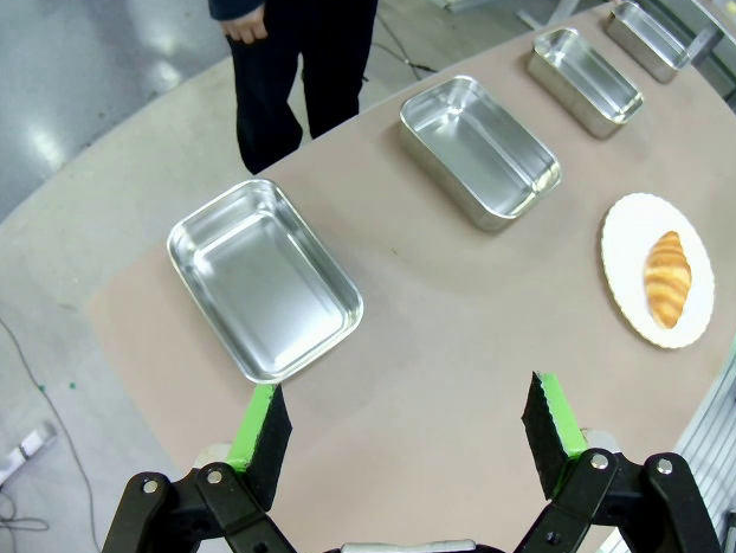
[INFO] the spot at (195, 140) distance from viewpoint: 59.4 in
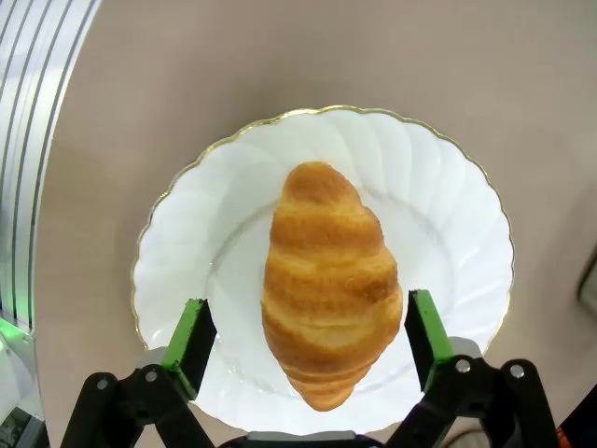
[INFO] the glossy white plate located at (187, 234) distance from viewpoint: 6.2 in
